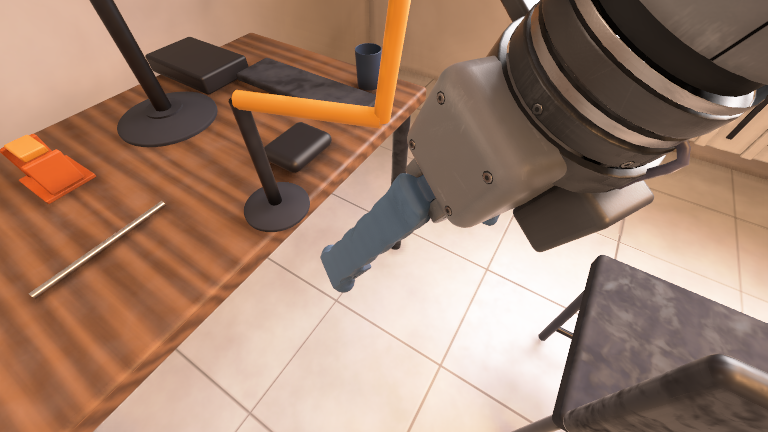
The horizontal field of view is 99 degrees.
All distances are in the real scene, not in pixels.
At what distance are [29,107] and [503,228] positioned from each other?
1794 mm

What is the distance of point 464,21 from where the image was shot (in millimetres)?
2009

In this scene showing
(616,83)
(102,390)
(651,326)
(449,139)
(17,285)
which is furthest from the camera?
(651,326)

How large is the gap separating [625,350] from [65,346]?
97.9 cm

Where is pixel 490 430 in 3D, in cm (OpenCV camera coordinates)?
(33.0, 66.4, 101.3)

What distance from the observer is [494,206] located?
105 mm

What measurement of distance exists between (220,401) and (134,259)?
75.3 centimetres

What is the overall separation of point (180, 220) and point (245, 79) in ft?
1.553

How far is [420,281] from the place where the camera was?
1339mm

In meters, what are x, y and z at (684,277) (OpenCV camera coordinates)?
(1.244, 0.255, 1.355)

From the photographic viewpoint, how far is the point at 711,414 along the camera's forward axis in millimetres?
351

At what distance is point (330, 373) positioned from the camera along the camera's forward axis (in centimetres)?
111.5

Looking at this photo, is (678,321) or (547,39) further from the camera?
(678,321)

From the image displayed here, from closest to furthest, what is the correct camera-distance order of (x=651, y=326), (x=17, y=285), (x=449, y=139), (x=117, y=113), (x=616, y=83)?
(x=616, y=83), (x=449, y=139), (x=17, y=285), (x=651, y=326), (x=117, y=113)

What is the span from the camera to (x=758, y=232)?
4.937 feet

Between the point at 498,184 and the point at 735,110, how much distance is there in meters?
0.056

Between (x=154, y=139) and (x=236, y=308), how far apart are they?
2.483 ft

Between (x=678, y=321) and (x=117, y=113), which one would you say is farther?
(x=117, y=113)

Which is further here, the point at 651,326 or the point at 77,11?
the point at 77,11

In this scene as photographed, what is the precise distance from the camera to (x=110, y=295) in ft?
1.633

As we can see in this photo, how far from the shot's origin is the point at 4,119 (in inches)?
39.71

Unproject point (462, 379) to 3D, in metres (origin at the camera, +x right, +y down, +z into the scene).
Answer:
(0.265, 0.552, 1.105)

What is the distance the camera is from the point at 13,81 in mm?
992
